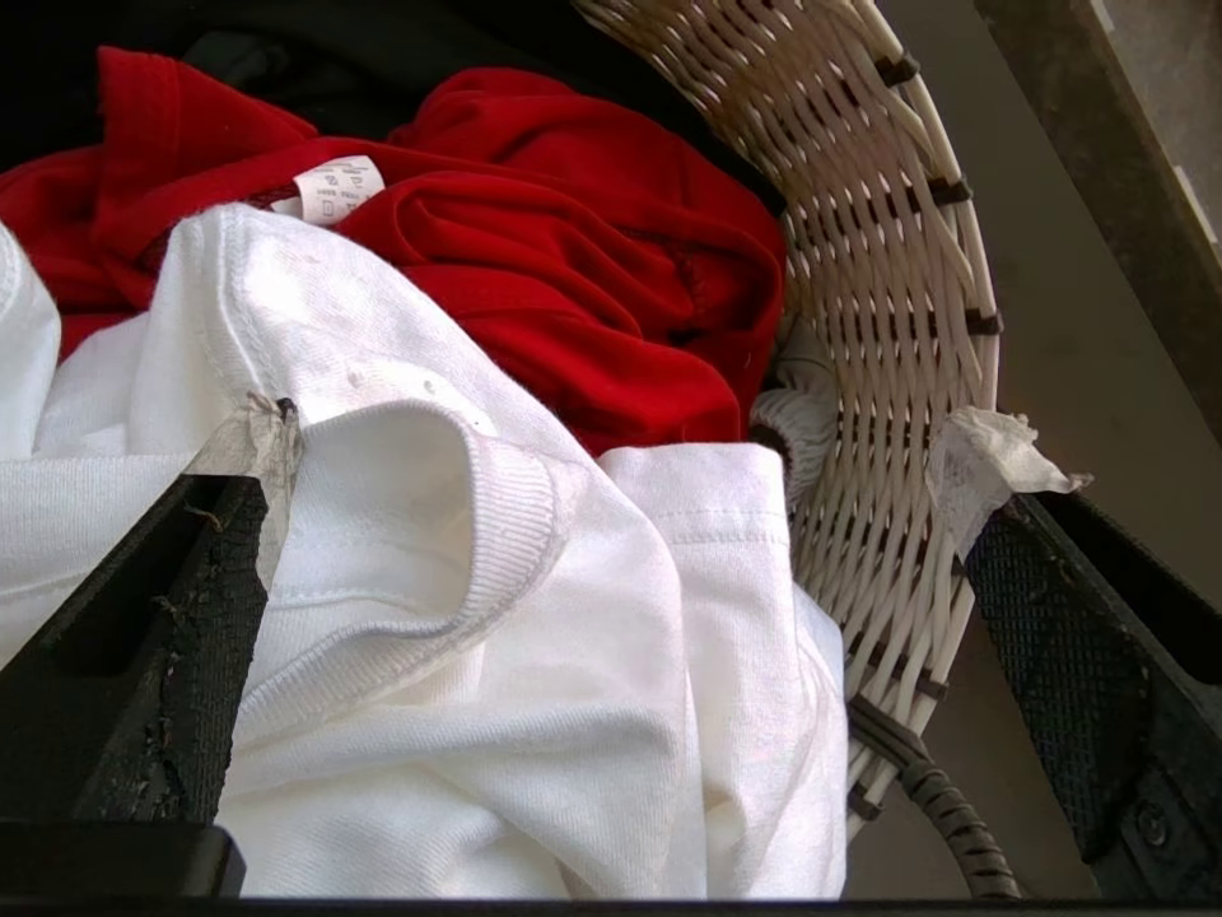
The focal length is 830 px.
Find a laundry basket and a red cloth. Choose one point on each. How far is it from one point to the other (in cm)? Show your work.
Laundry basket: pixel (796, 71), depth ≈ 24.7 cm
Red cloth: pixel (586, 243), depth ≈ 21.9 cm
Gap in the image plane ≈ 8.8 cm
Depth gap = 24.7 − 21.9 = 2.8 cm
Distance = √(gap in the image plane² + depth gap²) = √(8.8² + 2.8²) = 9.2 cm
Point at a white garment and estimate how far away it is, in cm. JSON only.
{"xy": [541, 711], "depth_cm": 13.0}
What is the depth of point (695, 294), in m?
0.244
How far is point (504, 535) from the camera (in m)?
0.127
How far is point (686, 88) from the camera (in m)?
0.287
